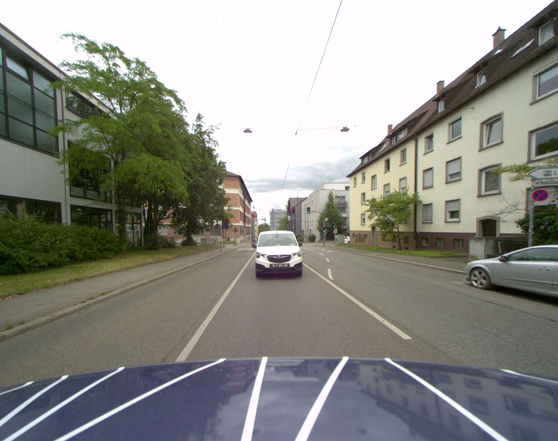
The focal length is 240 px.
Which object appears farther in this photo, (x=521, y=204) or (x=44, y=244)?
(x=521, y=204)

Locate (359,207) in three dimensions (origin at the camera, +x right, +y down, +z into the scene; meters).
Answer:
(11.59, -1.80, 35.87)

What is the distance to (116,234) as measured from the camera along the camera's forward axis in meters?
14.1

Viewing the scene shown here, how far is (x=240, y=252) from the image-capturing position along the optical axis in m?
25.0

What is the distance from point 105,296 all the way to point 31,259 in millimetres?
4768

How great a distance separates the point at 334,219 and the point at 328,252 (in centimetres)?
3053

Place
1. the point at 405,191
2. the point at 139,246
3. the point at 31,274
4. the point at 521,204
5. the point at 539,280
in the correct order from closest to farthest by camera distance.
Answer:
1. the point at 539,280
2. the point at 31,274
3. the point at 521,204
4. the point at 405,191
5. the point at 139,246

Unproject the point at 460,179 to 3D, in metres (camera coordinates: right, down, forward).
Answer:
(12.67, -2.77, 17.82)

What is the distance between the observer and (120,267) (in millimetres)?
11006

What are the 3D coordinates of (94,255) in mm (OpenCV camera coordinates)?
(-9889, 1862, 12081)

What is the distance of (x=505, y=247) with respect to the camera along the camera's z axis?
1185 cm

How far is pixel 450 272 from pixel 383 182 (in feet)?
63.5

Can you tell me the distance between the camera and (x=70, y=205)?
14529mm

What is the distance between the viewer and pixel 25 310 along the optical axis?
4943 millimetres

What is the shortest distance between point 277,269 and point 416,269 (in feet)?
26.6

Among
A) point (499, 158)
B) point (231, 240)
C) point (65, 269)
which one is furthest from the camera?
point (231, 240)

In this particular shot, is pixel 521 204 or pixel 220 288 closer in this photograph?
pixel 220 288

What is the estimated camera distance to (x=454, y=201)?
18.2 metres

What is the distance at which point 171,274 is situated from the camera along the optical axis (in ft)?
33.3

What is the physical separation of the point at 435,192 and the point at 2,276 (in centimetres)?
2581

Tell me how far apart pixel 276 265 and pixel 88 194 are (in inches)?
648

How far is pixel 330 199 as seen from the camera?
56552 millimetres

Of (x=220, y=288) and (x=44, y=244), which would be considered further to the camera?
(x=44, y=244)
